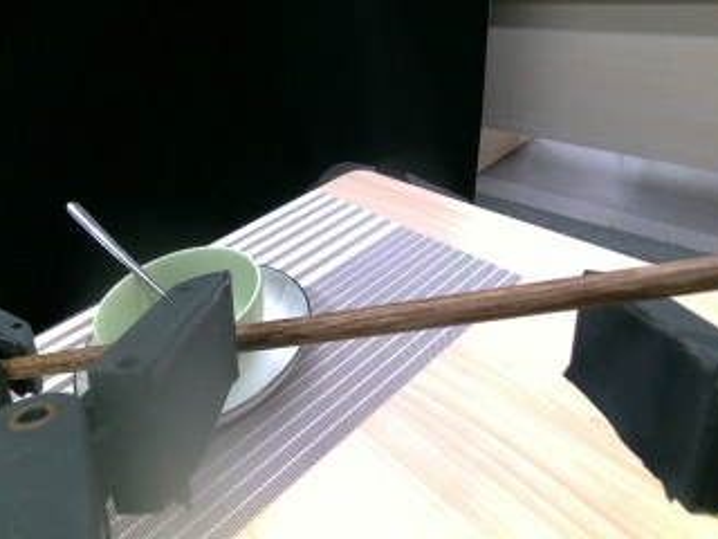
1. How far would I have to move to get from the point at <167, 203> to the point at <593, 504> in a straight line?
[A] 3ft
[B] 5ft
[B]
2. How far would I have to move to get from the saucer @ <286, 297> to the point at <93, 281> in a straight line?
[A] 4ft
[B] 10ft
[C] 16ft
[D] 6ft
[A]
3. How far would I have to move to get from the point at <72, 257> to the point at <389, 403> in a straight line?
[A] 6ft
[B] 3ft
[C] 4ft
[C]
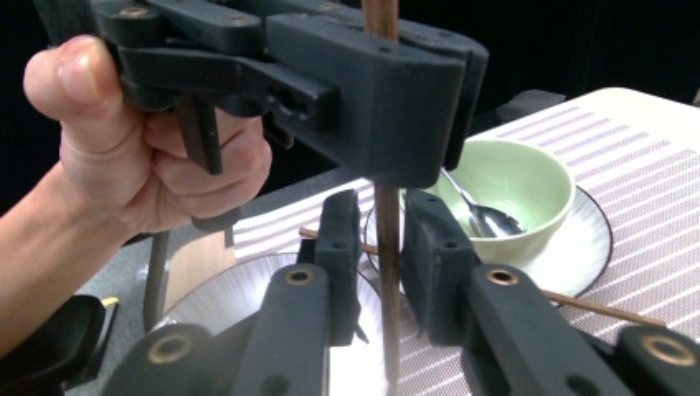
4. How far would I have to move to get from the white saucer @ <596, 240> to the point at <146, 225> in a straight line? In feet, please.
1ft
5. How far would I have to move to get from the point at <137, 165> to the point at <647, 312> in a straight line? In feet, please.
1ft
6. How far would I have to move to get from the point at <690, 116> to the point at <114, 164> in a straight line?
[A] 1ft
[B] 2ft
[B]
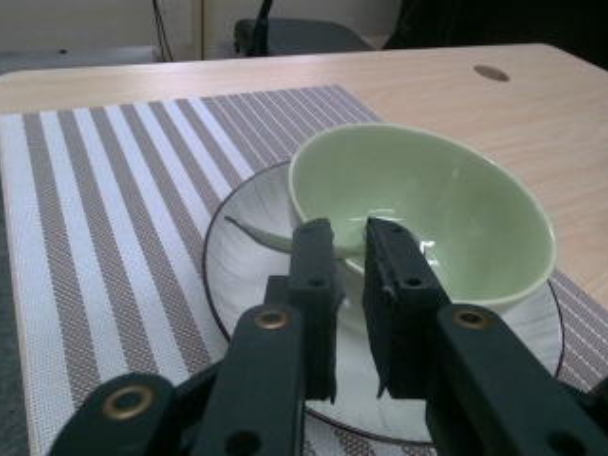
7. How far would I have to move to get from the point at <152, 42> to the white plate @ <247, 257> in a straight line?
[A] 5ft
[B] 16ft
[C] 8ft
[A]
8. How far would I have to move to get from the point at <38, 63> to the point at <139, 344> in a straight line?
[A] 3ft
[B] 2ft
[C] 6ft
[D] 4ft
[C]
